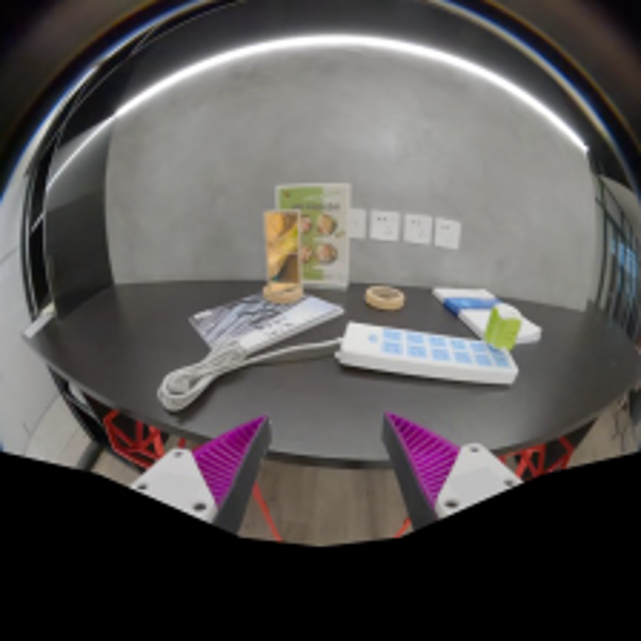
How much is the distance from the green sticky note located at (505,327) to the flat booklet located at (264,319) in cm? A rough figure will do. Approximately 48 cm
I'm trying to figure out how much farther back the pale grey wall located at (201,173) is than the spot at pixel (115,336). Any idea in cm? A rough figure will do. Approximately 19 cm
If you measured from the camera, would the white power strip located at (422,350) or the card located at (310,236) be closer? The white power strip
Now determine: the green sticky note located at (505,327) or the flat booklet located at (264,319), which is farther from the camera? The flat booklet
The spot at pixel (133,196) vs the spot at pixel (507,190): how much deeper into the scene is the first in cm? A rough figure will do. Approximately 13 cm
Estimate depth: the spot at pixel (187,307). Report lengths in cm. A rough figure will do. Approximately 62 cm
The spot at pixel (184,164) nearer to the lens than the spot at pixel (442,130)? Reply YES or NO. NO
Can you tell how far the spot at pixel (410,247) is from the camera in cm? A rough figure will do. Approximately 71 cm
